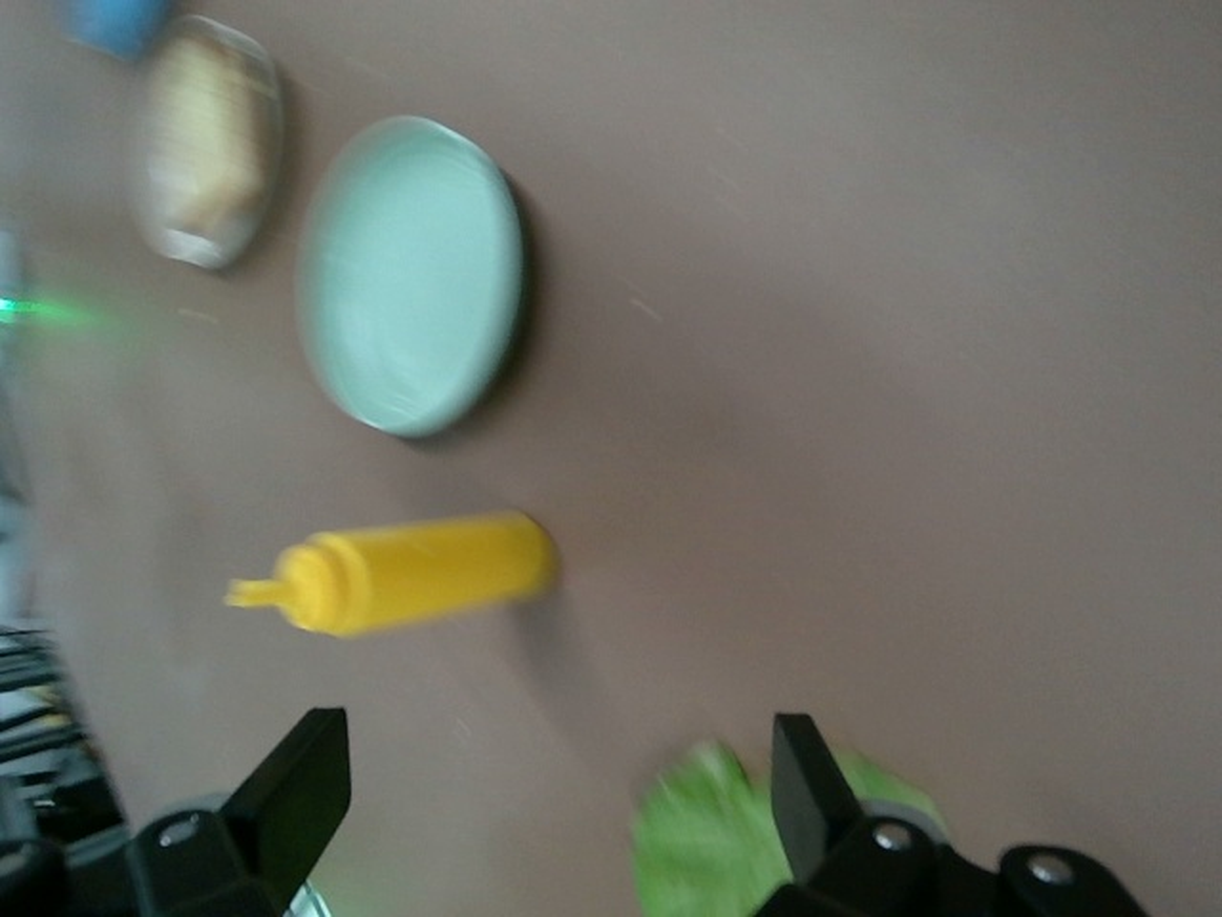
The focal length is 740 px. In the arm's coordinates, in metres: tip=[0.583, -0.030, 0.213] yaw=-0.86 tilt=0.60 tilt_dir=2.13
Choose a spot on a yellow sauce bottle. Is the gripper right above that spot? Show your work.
Yellow sauce bottle: pixel (346, 583)
Going straight down, the gripper lands at: (846, 576)
Error right in the picture ≈ -0.187 m
Error up in the picture ≈ 0.001 m
Picture right, in the arm's axes = (cos(yaw), sin(yaw)) = (cos(-0.86), sin(-0.86)) = (0.652, -0.758)
Picture up, in the arm's axes = (-sin(yaw), cos(yaw)) = (0.758, 0.652)
Move = error right × picture right + error up × picture up = -0.187 × (0.652, -0.758) + 0.001 × (0.758, 0.652) = (-0.121, 0.142) m
Goal = tip + move = (0.583, -0.030) + (-0.121, 0.142) = (0.462, 0.112) m
Length of the move = √((-0.121)² + 0.142²) = 0.187 m
Lined up (within 0.02 m)? 0.187 ≥ 0.02, so no
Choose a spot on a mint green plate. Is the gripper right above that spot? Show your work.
Mint green plate: pixel (409, 277)
Going straight down, the gripper lands at: (846, 576)
Error right in the picture ≈ -0.290 m
Error up in the picture ≈ 0.175 m
Picture right, in the arm's axes = (cos(yaw), sin(yaw)) = (cos(-0.86), sin(-0.86)) = (0.652, -0.758)
Picture up, in the arm's axes = (-sin(yaw), cos(yaw)) = (0.758, 0.652)
Move = error right × picture right + error up × picture up = -0.290 × (0.652, -0.758) + 0.175 × (0.758, 0.652) = (-0.056, 0.334) m
Goal = tip + move = (0.583, -0.030) + (-0.056, 0.334) = (0.527, 0.304) m
Length of the move = √((-0.056)² + 0.334²) = 0.339 m
Lined up (within 0.02 m)? 0.339 ≥ 0.02, so no
